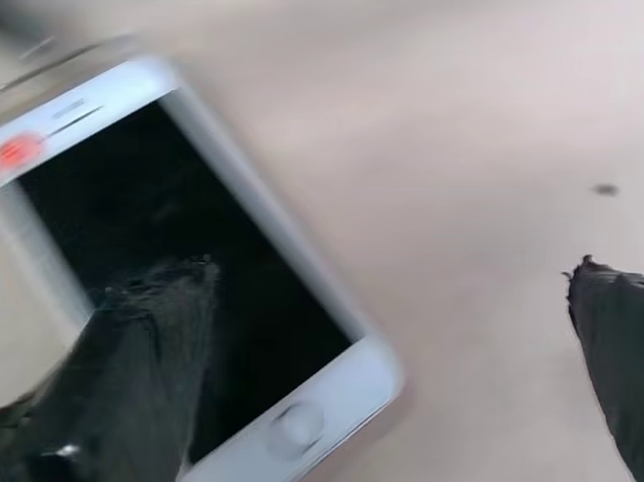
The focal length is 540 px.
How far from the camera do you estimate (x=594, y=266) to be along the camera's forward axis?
9.4 centimetres

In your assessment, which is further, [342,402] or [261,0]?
[261,0]

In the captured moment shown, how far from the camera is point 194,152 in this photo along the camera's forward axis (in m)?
0.160

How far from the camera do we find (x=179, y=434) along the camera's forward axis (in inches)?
3.18

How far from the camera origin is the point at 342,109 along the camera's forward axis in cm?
16.7

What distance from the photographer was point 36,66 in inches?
6.59

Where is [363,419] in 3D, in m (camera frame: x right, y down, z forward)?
(0.010, 0.044, 0.131)

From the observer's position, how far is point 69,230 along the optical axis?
0.149 metres

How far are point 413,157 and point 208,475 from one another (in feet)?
0.338

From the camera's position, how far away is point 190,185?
6.13 inches

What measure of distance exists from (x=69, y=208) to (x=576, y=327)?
0.431 ft

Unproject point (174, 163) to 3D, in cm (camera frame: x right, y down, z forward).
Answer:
(-4.3, -2.3, 15.8)

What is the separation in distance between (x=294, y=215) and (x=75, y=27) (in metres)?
0.094

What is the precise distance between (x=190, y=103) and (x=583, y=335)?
12.7 centimetres

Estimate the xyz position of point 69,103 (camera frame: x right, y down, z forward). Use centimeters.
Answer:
(-7.6, -4.1, 16.3)

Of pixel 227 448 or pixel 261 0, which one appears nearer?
pixel 227 448

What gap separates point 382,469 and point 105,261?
8.9 centimetres

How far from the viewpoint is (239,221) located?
153 millimetres

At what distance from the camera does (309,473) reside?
0.415ft

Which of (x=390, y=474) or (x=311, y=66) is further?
(x=311, y=66)

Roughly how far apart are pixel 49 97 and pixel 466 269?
0.133m
